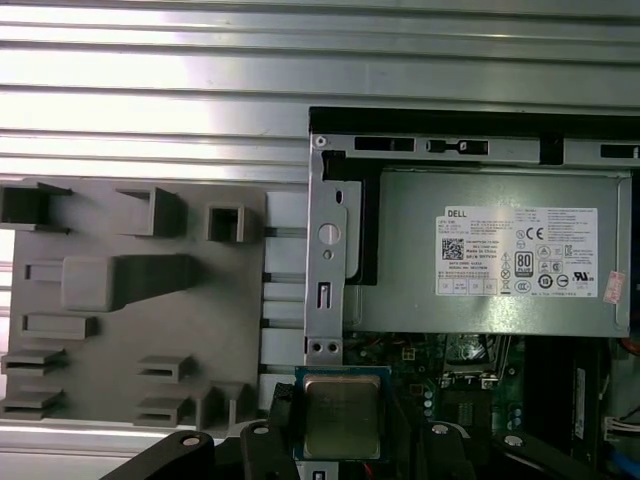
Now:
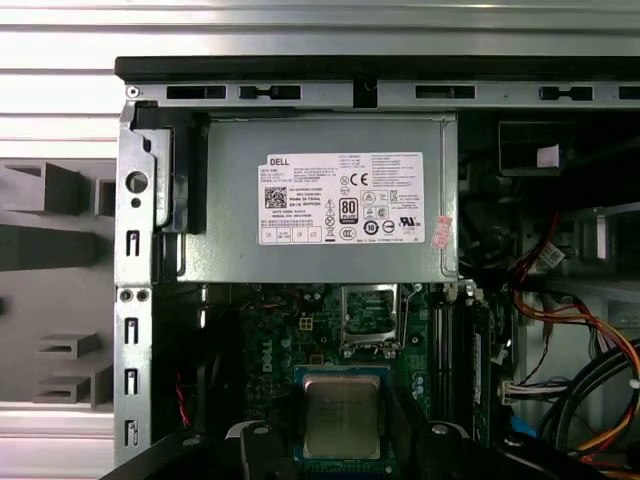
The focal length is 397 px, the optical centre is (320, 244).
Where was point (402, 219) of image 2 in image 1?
[576, 274]
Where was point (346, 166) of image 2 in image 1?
[522, 220]
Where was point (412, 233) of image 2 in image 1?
[585, 288]
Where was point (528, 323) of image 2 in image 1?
[623, 357]
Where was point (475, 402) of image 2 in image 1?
[575, 436]
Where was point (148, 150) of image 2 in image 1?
[340, 202]
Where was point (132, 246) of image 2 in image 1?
[323, 298]
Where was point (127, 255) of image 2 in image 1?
[318, 307]
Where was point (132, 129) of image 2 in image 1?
[324, 180]
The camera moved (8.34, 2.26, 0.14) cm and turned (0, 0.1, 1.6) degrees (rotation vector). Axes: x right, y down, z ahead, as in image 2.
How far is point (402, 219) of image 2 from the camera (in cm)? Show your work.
Match in image 1: (576, 274)
Lens distortion: small
With the camera's turn undone = (576, 274) rotated by (0, -0.1, -1.6) degrees = (576, 267)
Disparity in x = 576 − 402 = 174 px
Pixels from centre = 576 − 320 = 256 px
Depth = (focal length × move right − pixels from centre × move ahead) ÷ disparity = (397 × 8.34 − 256 × 0.14) ÷ 174 = (3310.98 − 35.84) ÷ 174 = 3275.14 ÷ 174 = 18.8 cm
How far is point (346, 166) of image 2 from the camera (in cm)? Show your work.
Match in image 1: (522, 220)
Lens distortion: small
With the camera's turn undone = (522, 220) rotated by (0, -0.1, -1.6) degrees = (520, 214)
Disparity in x = 520 − 346 = 174 px
Pixels from centre = 520 − 320 = 200 px
Depth = (focal length × move right − pixels from centre × move ahead) ÷ disparity = (397 × 8.34 − 200 × 0.14) ÷ 174 = (3310.98 − 28) ÷ 174 = 3282.98 ÷ 174 = 18.9 cm
